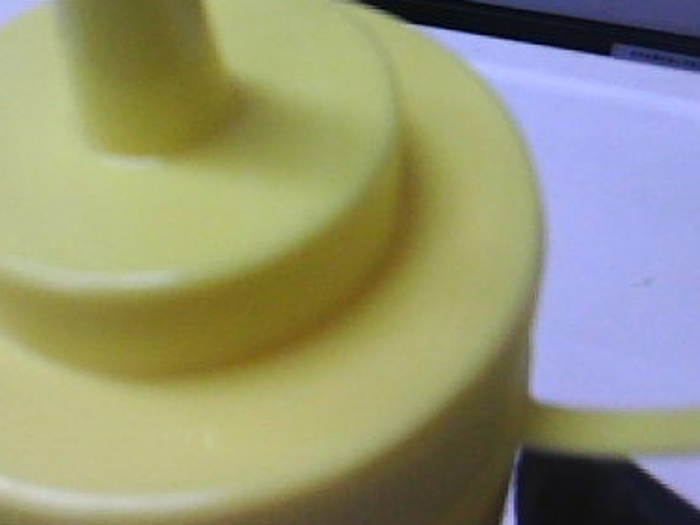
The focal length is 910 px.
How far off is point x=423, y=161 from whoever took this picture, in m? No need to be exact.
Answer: 0.08 m
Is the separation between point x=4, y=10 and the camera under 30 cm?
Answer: no
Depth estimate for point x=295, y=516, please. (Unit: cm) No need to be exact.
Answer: 6 cm
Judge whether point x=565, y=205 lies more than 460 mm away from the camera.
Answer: no
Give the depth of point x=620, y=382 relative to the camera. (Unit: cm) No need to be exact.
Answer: 26 cm
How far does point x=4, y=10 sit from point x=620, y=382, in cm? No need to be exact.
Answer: 30 cm
